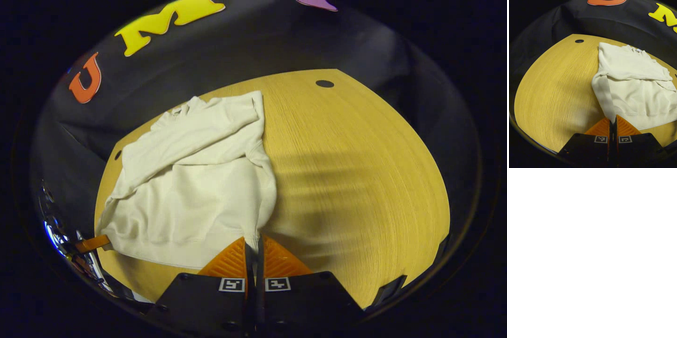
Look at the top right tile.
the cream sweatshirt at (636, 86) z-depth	217 millimetres
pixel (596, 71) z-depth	258 millimetres
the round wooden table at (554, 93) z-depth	208 millimetres
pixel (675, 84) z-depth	278 millimetres
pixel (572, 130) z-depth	158 millimetres
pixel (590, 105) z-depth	196 millimetres
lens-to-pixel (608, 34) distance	408 millimetres
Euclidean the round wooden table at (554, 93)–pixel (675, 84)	686 millimetres
